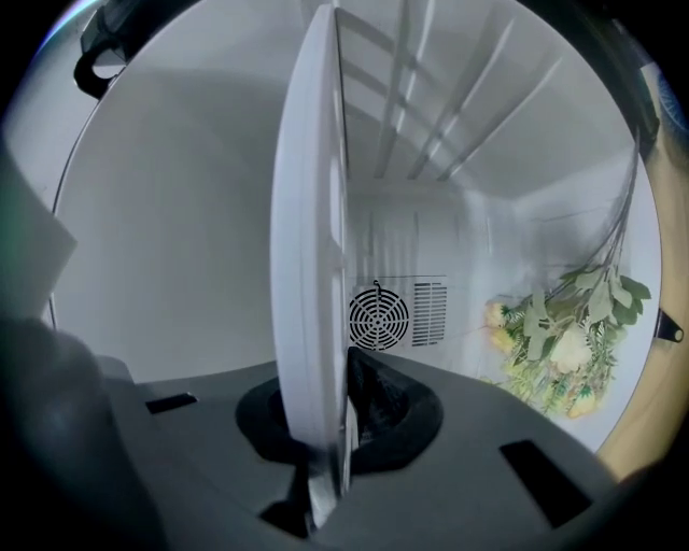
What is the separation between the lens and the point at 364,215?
0.201 metres

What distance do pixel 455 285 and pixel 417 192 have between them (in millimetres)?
141

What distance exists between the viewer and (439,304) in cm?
20.5

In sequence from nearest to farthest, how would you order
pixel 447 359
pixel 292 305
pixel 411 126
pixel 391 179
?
pixel 292 305, pixel 411 126, pixel 391 179, pixel 447 359

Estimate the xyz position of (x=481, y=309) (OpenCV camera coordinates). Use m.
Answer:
(0.212, 0.059, 0.204)

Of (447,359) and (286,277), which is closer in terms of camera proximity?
(286,277)

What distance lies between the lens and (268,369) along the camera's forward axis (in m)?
0.072

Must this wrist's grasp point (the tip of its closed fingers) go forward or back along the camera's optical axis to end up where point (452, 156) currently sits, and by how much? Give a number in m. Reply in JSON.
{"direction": "forward", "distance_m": 0.020}

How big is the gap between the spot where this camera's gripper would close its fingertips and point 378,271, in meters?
0.119

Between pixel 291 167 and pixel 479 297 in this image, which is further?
pixel 479 297

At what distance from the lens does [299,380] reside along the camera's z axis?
0.045 metres

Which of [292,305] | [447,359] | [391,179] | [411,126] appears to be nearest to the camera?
[292,305]

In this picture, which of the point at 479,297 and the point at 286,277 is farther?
the point at 479,297

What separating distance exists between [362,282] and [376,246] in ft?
0.158

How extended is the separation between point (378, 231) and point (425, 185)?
9.2 cm

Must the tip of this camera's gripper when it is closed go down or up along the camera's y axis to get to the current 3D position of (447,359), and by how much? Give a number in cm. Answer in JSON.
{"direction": "down", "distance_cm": 8.4}

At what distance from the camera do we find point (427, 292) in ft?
0.668

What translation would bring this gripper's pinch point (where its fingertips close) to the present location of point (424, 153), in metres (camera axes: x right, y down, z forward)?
(0.085, -0.169, 0.023)

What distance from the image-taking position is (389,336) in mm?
202

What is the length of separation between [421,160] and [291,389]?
208mm

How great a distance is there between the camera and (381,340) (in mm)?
201

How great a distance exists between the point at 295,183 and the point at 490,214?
293mm

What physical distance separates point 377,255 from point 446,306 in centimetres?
12.3

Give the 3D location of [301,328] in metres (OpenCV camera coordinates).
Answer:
(-0.012, 0.017, 0.045)

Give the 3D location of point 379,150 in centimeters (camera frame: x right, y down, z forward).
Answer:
(3.3, -11.5, 13.1)

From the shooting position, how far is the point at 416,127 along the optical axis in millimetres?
98

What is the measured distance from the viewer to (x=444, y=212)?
20.0 centimetres
